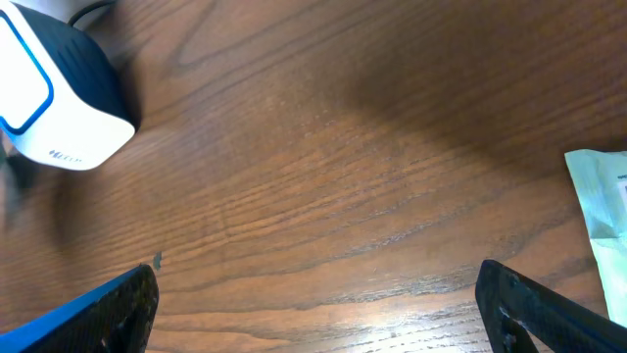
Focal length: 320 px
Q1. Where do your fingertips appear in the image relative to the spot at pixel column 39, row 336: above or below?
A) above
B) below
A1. A

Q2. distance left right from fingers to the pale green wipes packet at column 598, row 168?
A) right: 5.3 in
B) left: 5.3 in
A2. A

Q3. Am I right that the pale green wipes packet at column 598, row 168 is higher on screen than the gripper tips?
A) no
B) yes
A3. B

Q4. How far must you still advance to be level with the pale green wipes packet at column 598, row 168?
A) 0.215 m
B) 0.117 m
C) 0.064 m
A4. C

